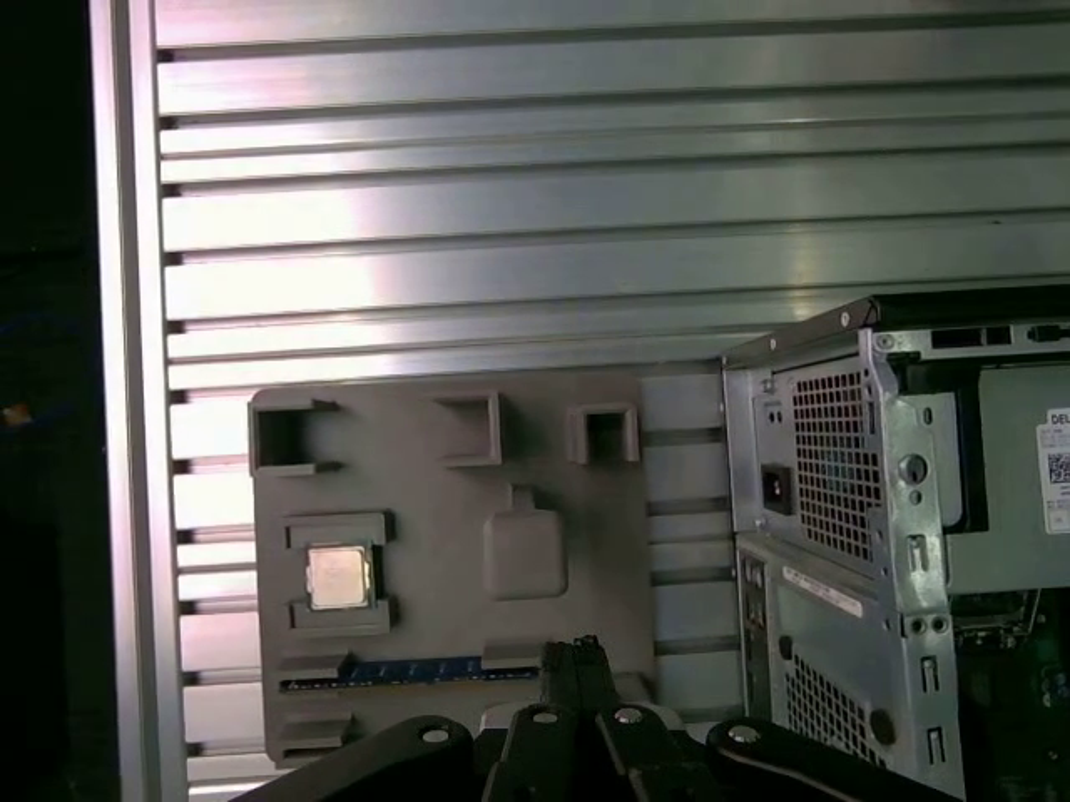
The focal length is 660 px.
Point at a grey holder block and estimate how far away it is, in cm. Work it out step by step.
Pixel: (525, 560)
Opposite edges: (484, 543), (564, 543)
Apparent size = 564 − 484 = 80 px
Physical size ≈ 2.8 cm
Distance = focal length × physical size ÷ apparent size = 660 × 2.8 ÷ 80 = 23.1 cm
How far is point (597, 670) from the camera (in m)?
0.142
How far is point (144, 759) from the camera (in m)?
0.369
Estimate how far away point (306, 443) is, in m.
0.372
